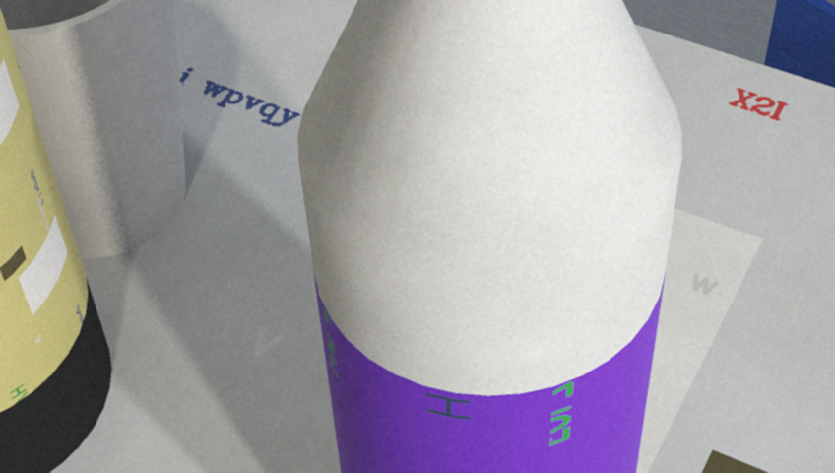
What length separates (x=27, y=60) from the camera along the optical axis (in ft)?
1.45

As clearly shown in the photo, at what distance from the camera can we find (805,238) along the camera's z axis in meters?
0.52

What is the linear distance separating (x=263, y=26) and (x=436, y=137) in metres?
0.34

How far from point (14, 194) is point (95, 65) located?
6.5 centimetres

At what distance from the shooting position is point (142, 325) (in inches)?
20.04

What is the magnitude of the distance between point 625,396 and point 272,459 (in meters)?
0.17

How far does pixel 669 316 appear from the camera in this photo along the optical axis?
504 millimetres

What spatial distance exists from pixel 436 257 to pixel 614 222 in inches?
1.32

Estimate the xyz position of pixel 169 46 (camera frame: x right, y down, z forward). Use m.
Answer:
(-0.078, -0.059, 0.481)

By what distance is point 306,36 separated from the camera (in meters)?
0.60

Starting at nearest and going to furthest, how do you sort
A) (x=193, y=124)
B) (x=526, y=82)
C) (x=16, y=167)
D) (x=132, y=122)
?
(x=526, y=82) → (x=16, y=167) → (x=132, y=122) → (x=193, y=124)

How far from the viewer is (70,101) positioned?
460mm

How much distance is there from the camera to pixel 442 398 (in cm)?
31.1

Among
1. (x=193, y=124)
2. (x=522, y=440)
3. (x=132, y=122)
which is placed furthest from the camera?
(x=193, y=124)

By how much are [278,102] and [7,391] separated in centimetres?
17.8

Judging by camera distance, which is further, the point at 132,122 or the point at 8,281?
the point at 132,122

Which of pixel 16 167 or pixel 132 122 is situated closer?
pixel 16 167

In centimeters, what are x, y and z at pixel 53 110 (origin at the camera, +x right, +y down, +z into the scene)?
(-10.9, -3.8, 46.1)

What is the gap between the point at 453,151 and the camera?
26.9cm

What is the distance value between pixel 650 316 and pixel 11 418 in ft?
0.70

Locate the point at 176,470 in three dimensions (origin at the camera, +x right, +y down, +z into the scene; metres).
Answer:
(-0.074, 0.072, 0.473)

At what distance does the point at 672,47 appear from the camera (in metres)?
0.59
